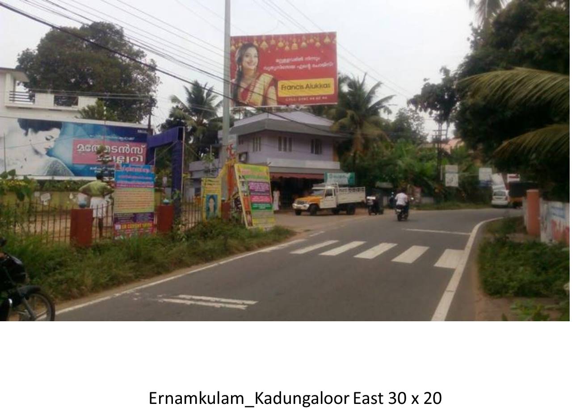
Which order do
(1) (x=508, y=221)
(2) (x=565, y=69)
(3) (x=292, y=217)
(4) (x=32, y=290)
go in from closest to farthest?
(4) (x=32, y=290) < (2) (x=565, y=69) < (1) (x=508, y=221) < (3) (x=292, y=217)

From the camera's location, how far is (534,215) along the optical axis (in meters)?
18.0

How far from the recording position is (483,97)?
13422 mm

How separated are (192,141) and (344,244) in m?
26.6

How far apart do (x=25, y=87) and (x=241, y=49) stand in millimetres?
14395

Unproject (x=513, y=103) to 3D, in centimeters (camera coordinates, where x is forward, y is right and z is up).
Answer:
(1073, 419, 199)

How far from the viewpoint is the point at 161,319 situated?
7137mm

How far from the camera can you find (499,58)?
50.3 feet

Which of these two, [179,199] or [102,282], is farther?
[179,199]

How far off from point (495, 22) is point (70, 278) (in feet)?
43.4

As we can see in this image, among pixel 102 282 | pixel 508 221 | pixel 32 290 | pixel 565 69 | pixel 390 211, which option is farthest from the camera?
pixel 390 211

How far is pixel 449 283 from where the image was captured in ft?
33.4

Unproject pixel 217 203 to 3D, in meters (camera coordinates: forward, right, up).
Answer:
(16.78, -2.13, 0.20)

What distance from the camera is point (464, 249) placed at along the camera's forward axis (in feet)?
52.2

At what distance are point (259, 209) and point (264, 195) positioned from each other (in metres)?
0.65

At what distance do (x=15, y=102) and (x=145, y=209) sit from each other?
23.5 meters

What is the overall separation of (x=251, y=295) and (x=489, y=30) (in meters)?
12.0

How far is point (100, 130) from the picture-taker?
3259 cm

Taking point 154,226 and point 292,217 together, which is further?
point 292,217

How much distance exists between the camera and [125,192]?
12242 mm

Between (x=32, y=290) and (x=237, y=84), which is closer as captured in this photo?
(x=32, y=290)

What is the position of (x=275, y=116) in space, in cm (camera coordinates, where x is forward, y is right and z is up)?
(3647, -93, 597)

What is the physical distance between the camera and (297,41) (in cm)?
3072
